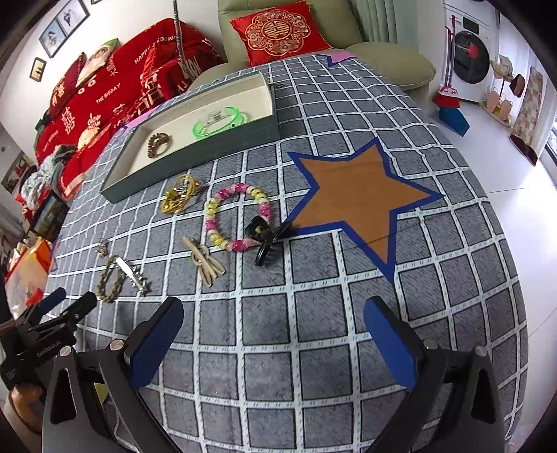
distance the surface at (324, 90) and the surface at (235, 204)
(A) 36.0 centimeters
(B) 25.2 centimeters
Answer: B
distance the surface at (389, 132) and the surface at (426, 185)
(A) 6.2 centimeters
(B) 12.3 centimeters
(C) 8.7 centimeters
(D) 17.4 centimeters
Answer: C
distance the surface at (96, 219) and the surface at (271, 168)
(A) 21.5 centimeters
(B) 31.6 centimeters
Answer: B
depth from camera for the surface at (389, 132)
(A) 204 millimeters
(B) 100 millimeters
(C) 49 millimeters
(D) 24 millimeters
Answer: A
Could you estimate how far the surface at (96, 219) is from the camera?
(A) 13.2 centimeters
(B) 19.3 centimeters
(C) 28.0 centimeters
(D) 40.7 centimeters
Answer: C
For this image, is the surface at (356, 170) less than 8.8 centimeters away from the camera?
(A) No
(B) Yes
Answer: A
